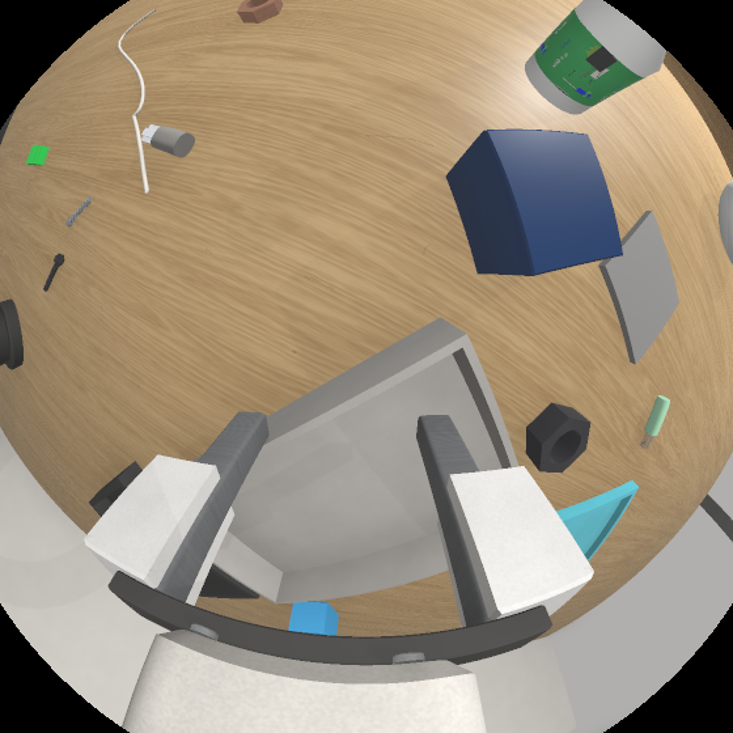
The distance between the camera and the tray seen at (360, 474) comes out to 154 millimeters.
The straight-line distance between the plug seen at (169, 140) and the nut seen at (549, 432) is 265 millimeters.
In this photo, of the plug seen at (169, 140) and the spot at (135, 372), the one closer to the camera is the plug seen at (169, 140).
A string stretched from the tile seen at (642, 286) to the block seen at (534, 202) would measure 137 millimeters.
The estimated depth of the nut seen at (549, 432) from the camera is 128 millimeters.
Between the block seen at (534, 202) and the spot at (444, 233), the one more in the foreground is the block seen at (534, 202).
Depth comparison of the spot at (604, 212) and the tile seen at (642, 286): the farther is the tile seen at (642, 286).
